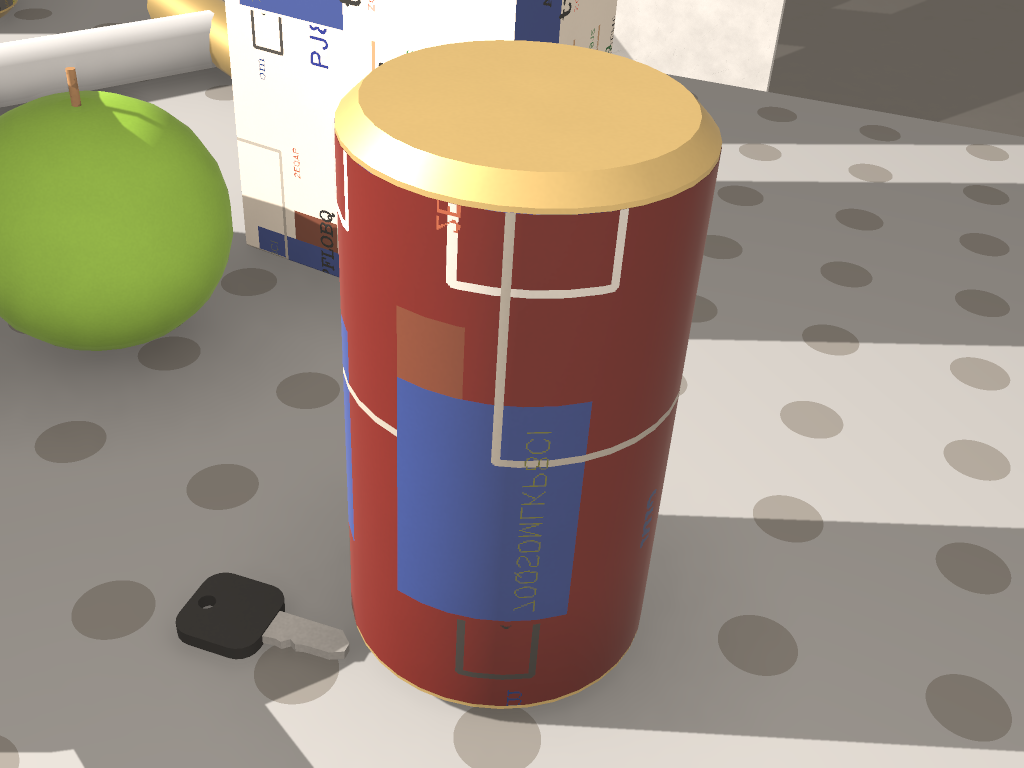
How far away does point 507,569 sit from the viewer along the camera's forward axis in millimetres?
212

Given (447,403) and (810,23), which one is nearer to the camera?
(447,403)

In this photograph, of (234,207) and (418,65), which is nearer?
(418,65)

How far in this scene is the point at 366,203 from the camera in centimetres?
18.2

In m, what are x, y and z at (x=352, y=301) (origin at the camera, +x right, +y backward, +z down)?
(-0.028, -0.199, -0.014)

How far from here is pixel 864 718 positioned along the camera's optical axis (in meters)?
0.243

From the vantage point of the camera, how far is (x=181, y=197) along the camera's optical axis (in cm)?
30.8

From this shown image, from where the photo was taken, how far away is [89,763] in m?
0.224

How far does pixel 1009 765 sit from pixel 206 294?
237mm

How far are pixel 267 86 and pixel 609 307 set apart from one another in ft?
0.688

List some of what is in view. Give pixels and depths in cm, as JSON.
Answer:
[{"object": "key", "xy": [251, 621], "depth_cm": 25.1}]

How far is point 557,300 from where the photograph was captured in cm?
17.9

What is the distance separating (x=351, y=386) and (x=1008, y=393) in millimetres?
225

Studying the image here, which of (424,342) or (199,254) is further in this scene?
(199,254)

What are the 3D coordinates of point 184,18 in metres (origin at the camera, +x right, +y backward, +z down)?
(-0.145, -0.505, -0.161)

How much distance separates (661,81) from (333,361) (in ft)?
0.542

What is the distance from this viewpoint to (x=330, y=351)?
0.345 m

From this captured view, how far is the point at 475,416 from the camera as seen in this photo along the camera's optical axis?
0.192 m
